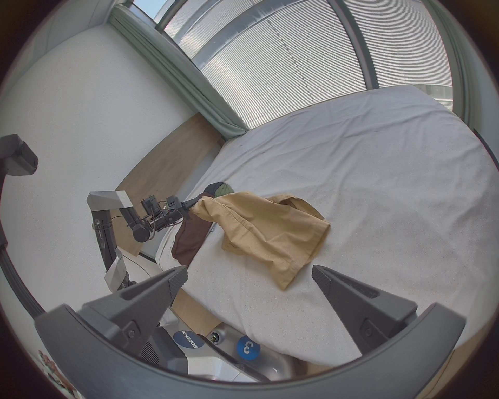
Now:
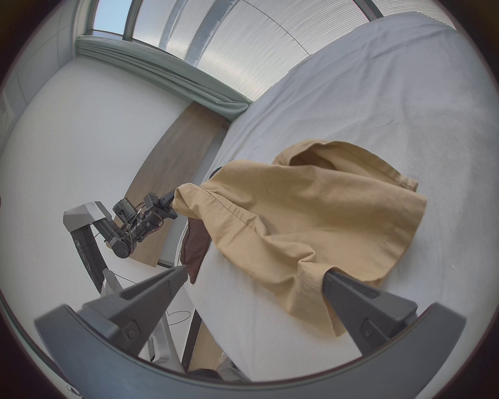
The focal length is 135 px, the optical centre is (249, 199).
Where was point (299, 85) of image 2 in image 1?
[290, 136]
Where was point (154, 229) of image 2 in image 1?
[173, 223]
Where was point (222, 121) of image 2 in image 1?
[219, 137]
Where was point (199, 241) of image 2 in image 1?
[195, 237]
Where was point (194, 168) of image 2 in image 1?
[187, 174]
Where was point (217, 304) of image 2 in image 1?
[214, 281]
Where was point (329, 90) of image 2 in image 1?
[308, 154]
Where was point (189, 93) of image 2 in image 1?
[197, 104]
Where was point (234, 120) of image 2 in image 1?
[229, 140]
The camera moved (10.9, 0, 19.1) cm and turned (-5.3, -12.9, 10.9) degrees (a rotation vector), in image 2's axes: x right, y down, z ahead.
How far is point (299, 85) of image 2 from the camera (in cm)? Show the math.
Same point in image 1: (290, 136)
Lens distortion: too large to triangulate
Estimated depth ~ 46.9 cm
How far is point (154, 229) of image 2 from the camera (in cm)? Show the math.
Same point in image 1: (173, 223)
Lens distortion: too large to triangulate
Estimated depth ~ 32.0 cm
